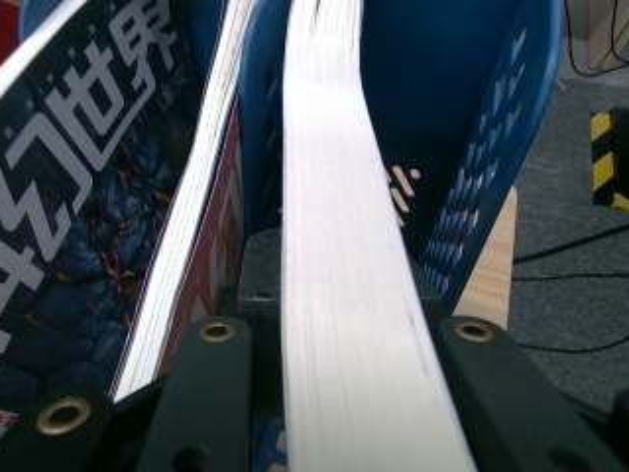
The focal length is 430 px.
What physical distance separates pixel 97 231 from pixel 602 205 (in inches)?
49.51

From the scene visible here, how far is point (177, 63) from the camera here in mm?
216

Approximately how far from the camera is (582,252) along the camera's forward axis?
1.065 metres

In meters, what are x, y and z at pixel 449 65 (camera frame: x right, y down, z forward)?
(0.061, -0.078, 0.200)

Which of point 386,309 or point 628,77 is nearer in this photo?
point 386,309

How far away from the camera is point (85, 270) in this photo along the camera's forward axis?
0.574 ft

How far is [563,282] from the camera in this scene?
1.028m

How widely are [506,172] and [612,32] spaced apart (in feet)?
4.944

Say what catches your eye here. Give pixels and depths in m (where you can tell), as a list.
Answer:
- dark-covered magazine (44, 227): 0.150 m
- blue rack wall (474, 168)

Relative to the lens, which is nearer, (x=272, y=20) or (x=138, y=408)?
(x=138, y=408)

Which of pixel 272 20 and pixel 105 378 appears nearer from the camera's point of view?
pixel 272 20

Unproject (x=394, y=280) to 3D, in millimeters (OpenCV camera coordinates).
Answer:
(14, 8, 78)

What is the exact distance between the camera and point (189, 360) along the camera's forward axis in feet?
0.217

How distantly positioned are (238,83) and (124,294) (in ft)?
0.420

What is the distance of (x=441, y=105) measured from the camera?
0.719 feet

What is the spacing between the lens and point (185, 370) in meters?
0.064

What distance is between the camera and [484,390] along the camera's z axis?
0.063m

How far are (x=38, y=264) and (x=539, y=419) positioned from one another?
160 mm
